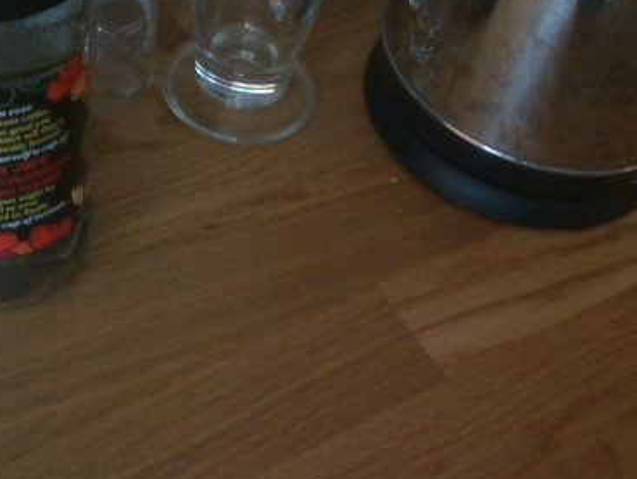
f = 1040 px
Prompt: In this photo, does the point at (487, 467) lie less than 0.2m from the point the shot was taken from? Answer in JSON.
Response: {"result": false}

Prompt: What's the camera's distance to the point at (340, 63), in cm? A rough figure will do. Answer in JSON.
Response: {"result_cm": 53}

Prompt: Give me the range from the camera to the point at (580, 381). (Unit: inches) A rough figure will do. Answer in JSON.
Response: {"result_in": 17}

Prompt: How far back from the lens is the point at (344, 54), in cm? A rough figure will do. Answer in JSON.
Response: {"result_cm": 54}

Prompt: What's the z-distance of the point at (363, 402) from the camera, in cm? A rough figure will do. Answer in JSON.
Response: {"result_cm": 41}

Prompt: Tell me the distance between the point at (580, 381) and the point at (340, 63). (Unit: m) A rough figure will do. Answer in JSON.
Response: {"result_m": 0.20}

